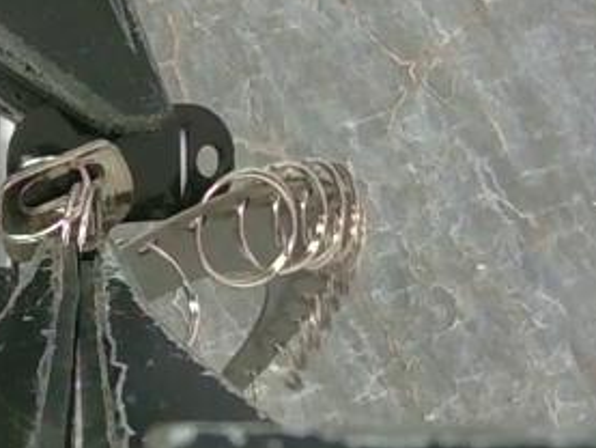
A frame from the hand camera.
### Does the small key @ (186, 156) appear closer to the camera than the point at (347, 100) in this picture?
yes

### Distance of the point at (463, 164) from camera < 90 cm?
yes

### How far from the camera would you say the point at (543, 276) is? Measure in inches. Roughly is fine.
around 19 in

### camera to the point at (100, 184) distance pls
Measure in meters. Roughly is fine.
around 0.15 m

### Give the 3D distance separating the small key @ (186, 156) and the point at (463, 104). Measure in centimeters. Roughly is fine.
around 38 cm

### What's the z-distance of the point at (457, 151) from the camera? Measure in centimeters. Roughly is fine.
around 52 cm

